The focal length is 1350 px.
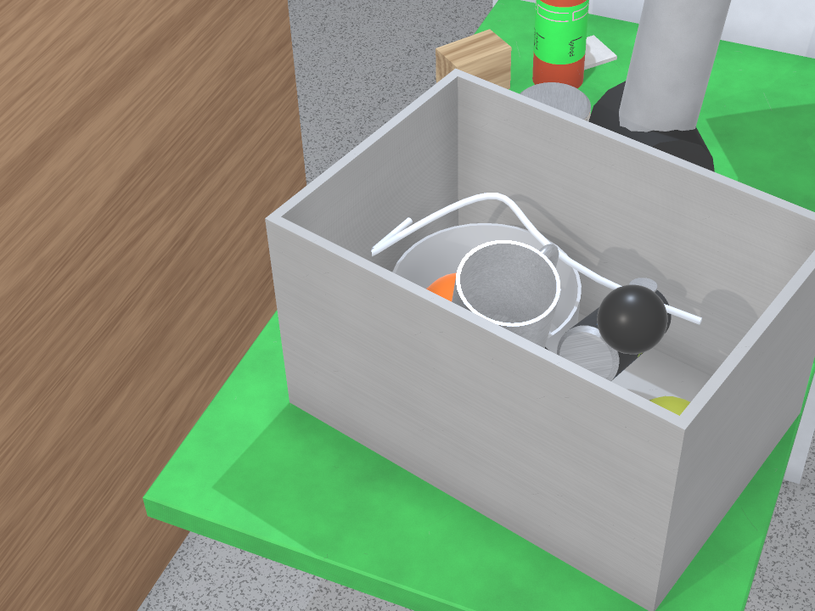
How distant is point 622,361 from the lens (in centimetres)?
107.2

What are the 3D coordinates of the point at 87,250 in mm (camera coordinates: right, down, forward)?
(-377, -65, 1589)

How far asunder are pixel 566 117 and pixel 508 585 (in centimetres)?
40.1

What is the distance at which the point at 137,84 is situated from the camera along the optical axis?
1594 millimetres

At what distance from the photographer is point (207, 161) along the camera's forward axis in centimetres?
180.7

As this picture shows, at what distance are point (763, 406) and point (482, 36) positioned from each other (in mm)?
653

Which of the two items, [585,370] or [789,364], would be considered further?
[789,364]

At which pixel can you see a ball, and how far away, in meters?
[632,319], 1.018 meters

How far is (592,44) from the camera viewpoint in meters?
1.634

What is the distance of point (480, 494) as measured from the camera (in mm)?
1119

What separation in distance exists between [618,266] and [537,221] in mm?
89

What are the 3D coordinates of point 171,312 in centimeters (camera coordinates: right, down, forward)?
(-31.9, 1.0, 182.5)

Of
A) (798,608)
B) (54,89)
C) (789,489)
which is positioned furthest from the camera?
(789,489)

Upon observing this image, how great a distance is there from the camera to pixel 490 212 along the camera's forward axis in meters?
1.298

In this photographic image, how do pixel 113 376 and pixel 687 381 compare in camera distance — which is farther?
pixel 113 376

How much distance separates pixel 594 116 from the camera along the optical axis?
1.316 metres

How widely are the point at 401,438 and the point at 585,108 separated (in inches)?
20.41

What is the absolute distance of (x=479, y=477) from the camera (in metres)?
1.105
